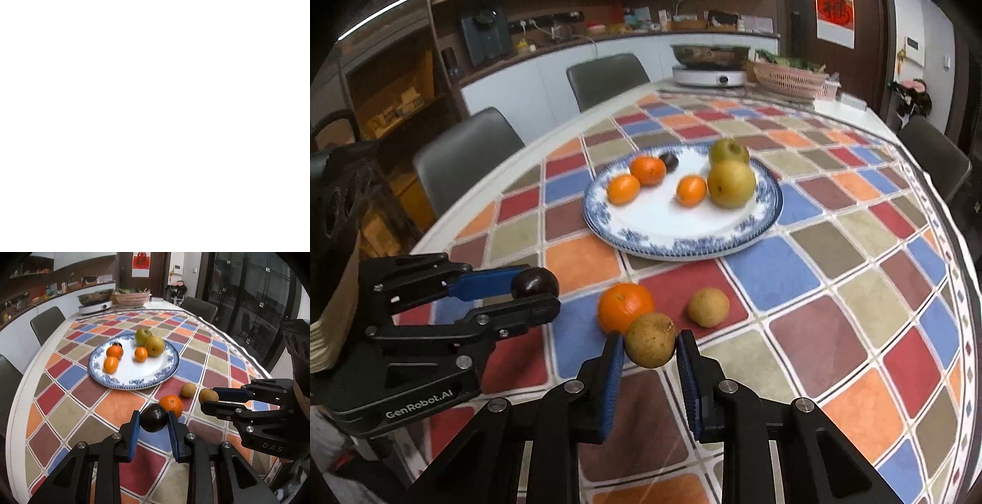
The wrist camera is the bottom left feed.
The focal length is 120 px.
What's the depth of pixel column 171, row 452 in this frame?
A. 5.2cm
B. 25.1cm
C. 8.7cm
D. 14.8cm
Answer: D
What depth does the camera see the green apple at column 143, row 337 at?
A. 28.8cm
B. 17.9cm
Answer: A
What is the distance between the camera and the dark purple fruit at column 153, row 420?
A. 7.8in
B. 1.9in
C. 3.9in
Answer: C
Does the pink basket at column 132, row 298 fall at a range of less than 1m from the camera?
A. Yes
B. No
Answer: A
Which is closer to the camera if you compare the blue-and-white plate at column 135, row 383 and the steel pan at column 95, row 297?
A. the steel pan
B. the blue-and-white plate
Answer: B
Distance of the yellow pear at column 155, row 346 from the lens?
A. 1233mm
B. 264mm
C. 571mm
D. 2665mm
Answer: B
